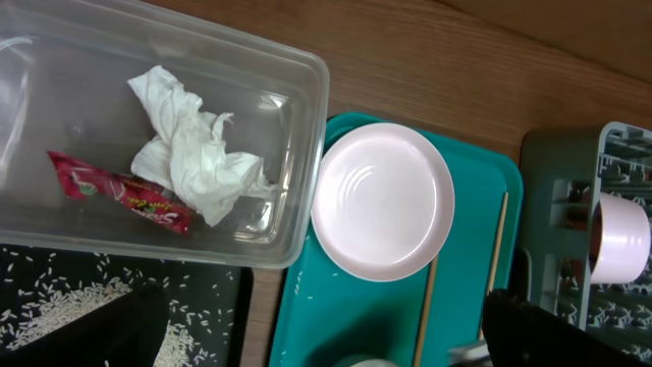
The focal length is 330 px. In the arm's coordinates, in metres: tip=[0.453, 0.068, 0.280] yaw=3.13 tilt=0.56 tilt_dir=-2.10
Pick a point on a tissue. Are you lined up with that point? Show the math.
Tissue: pixel (184, 161)
Going straight down, the gripper lands at: (250, 220)
Offset right in the picture ≈ -0.064 m
Offset up in the picture ≈ 0.058 m
Picture right, in the arm's axes = (cos(yaw), sin(yaw)) = (cos(3.13), sin(3.13)) = (-1.000, 0.012)
Picture up, in the arm's axes = (-sin(yaw), cos(yaw)) = (-0.012, -1.000)
Move = offset right * picture right + offset up * picture up = -0.064 * (-1.000, 0.012) + 0.058 * (-0.012, -1.000) = (0.063, -0.059) m
Goal = tip + move = (0.453, 0.068) + (0.063, -0.059) = (0.516, 0.009) m
Distance to move = sqrt(0.063^2 + (-0.059)^2) = 0.086 m
Lined up (within 0.02 m)? 0.086 >= 0.02, so no
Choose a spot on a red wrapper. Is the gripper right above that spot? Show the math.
Red wrapper: pixel (85, 179)
Going straight down, the gripper lands at: (250, 220)
Offset right in the picture ≈ -0.151 m
Offset up in the picture ≈ 0.041 m
Picture right, in the arm's axes = (cos(yaw), sin(yaw)) = (cos(3.13), sin(3.13)) = (-1.000, 0.012)
Picture up, in the arm's axes = (-sin(yaw), cos(yaw)) = (-0.012, -1.000)
Move = offset right * picture right + offset up * picture up = -0.151 * (-1.000, 0.012) + 0.041 * (-0.012, -1.000) = (0.151, -0.043) m
Goal = tip + move = (0.453, 0.068) + (0.151, -0.043) = (0.604, 0.025) m
Distance to move = sqrt(0.151^2 + (-0.043)^2) = 0.157 m
Lined up (within 0.02 m)? 0.157 >= 0.02, so no
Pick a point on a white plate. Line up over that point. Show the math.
White plate: pixel (383, 207)
Going straight down, the gripper lands at: (250, 220)
Offset right in the picture ≈ 0.159 m
Offset up in the picture ≈ 0.014 m
Picture right, in the arm's axes = (cos(yaw), sin(yaw)) = (cos(3.13), sin(3.13)) = (-1.000, 0.012)
Picture up, in the arm's axes = (-sin(yaw), cos(yaw)) = (-0.012, -1.000)
Move = offset right * picture right + offset up * picture up = 0.159 * (-1.000, 0.012) + 0.014 * (-0.012, -1.000) = (-0.159, -0.012) m
Goal = tip + move = (0.453, 0.068) + (-0.159, -0.012) = (0.294, 0.056) m
Distance to move = sqrt((-0.159)^2 + (-0.012)^2) = 0.159 m
Already lined up (within 0.02 m)? 0.159 >= 0.02, so no
